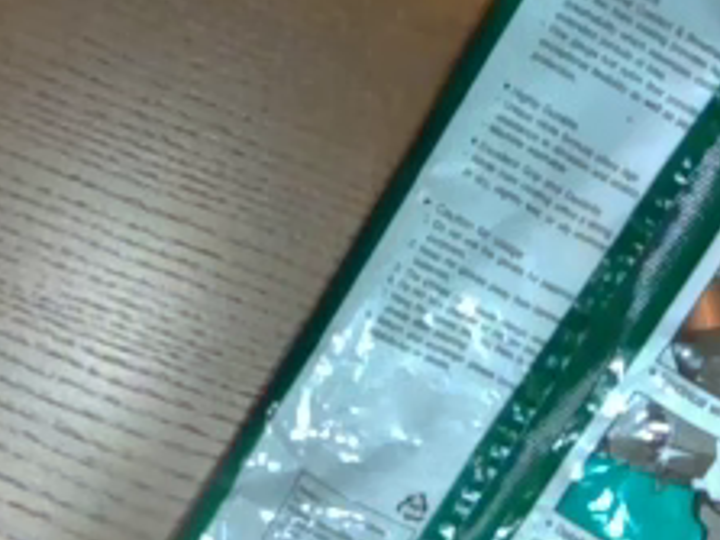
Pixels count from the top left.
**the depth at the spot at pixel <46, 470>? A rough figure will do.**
29 cm, roughly.

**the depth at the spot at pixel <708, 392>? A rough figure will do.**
27 cm, roughly.

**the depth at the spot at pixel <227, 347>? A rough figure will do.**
28 cm, roughly.

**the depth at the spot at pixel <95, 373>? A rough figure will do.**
28 cm, roughly.

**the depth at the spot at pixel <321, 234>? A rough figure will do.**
27 cm, roughly.

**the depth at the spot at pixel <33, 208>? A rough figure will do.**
27 cm, roughly.

